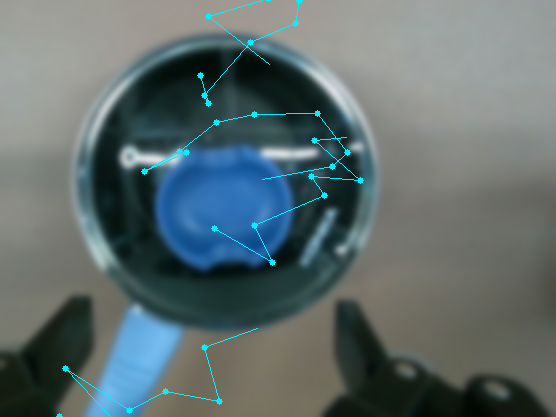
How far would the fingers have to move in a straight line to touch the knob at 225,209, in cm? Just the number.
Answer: 5.1
